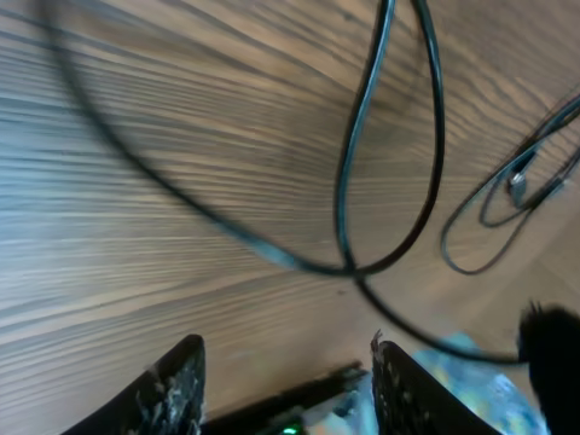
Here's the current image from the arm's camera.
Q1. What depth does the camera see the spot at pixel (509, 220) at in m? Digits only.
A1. 0.461

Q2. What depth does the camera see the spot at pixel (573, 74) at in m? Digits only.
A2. 0.303

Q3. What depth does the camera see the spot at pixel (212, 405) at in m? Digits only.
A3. 0.344

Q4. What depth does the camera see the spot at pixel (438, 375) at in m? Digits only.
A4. 0.893

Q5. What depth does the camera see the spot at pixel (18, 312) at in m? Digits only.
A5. 0.167

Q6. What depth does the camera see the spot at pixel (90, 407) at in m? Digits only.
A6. 0.243

